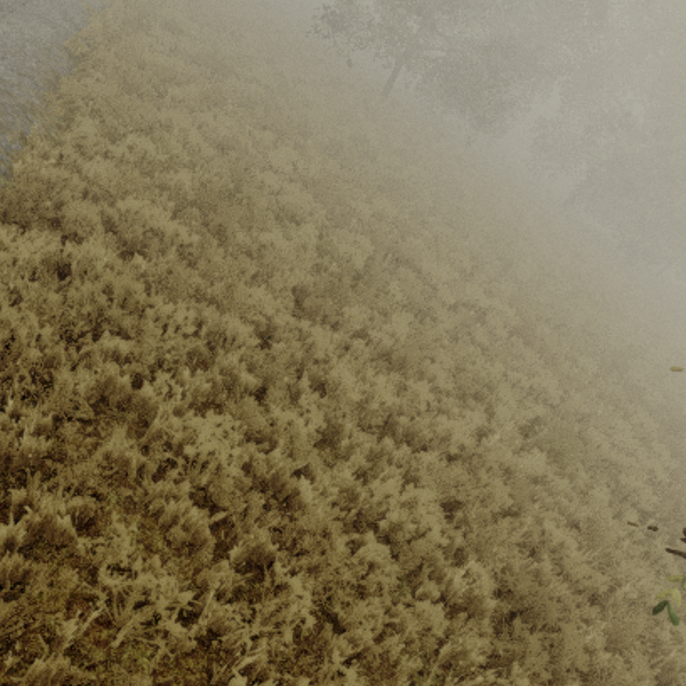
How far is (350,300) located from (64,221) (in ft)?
13.5

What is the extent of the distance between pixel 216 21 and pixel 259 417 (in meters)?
20.6

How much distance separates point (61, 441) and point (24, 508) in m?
0.79

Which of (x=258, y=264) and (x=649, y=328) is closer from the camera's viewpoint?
(x=258, y=264)

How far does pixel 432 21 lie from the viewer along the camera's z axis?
75.8ft

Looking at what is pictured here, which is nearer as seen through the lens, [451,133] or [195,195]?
[195,195]

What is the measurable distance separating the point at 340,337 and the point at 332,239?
8.31 feet

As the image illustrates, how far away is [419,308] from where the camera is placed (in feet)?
34.6

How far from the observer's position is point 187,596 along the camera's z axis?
348cm

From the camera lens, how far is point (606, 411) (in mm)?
11424

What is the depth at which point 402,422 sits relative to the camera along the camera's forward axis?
282 inches

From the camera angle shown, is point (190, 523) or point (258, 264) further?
point (258, 264)

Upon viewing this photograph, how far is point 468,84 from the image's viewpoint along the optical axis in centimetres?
2605

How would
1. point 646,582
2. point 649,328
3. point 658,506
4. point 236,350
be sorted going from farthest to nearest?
point 649,328, point 658,506, point 646,582, point 236,350

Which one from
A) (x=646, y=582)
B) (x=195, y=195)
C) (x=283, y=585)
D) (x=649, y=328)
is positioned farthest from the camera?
(x=649, y=328)

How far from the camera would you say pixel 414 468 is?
6.58 m

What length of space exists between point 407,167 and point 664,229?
20603mm

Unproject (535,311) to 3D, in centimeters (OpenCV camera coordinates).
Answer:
(474, -75, 1359)

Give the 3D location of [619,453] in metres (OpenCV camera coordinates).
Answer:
(4.80, 1.93, 9.59)

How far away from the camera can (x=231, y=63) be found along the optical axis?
647 inches

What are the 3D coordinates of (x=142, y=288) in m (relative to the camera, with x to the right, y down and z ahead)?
(-2.09, -0.56, 5.48)

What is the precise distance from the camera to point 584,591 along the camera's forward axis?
6.97 meters

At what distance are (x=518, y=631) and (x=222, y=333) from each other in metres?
4.45
